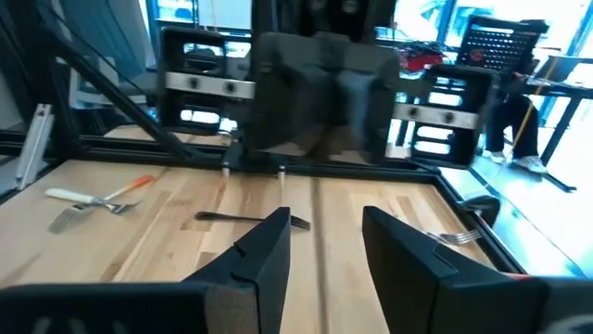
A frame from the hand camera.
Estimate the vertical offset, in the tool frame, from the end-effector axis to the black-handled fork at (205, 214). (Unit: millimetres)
For the arm to point straight at the black-handled fork at (205, 214), its up/down shift in the gripper frame is 178 millimetres down.
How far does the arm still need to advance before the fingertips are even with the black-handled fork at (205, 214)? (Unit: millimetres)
317 millimetres more.
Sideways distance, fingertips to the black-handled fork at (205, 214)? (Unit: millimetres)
For the black-handled fork at (205, 214): 162 millimetres to the left.
